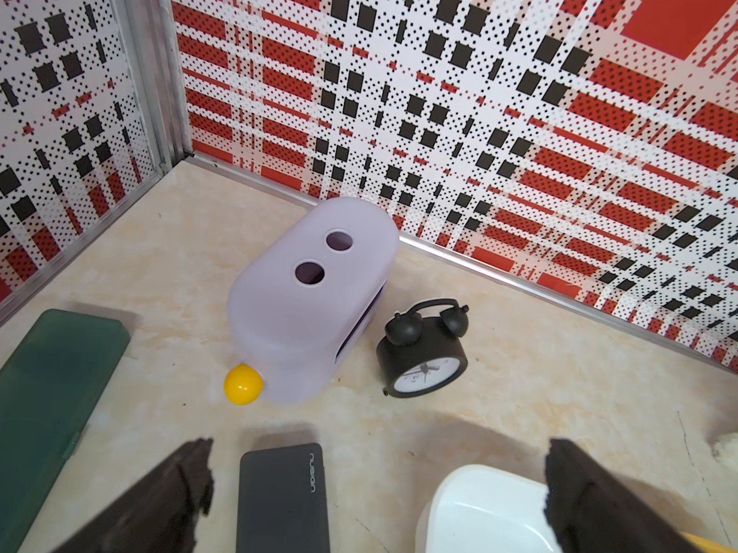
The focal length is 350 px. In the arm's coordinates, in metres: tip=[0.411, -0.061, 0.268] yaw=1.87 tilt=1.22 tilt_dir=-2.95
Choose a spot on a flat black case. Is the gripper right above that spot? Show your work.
Flat black case: pixel (284, 509)
Going straight down, the gripper lands at: (288, 547)
Gap right in the picture ≈ -0.007 m
Gap up in the picture ≈ 0.022 m
Picture right, in the arm's axes = (cos(yaw), sin(yaw)) = (cos(1.87), sin(1.87)) = (-0.295, 0.956)
Picture up, in the arm's axes = (-sin(yaw), cos(yaw)) = (-0.956, -0.295)
Move = gap right * picture right + gap up * picture up = -0.007 * (-0.295, 0.956) + 0.022 * (-0.956, -0.295) = (-0.019, -0.013) m
New position = tip + move = (0.411, -0.061) + (-0.019, -0.013) = (0.392, -0.074) m
Distance to move = sqrt((-0.019)^2 + (-0.013)^2) = 0.023 m
Lined up (within 0.02 m)? 0.023 >= 0.02, so no
